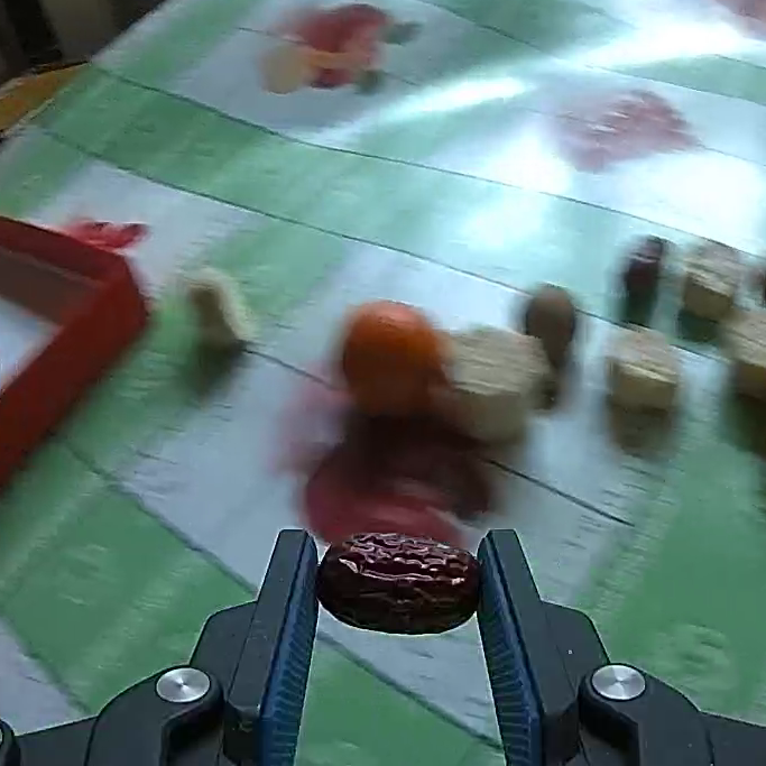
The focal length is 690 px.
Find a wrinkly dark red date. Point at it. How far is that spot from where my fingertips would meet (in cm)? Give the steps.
Where the fingertips would meet: pixel (388, 569), depth ≈ 12.9 cm
Wrinkly dark red date: pixel (375, 581), depth ≈ 11.1 cm
Forward = object depth - fingertip depth = 11.1 - 12.9 = -1.8 cm
Right of the fingertips ≈ -0.2 cm
Down from the fingertips ≈ -0.3 cm
Total distance = sqrt(forward^2 + right^2 + down^2) = sqrt((-1.8)^2 + (-0.2)^2 + (-0.3)^2) = 1.8 cm
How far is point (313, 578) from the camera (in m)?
0.112
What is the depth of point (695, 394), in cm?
19.9
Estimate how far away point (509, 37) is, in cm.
37.6
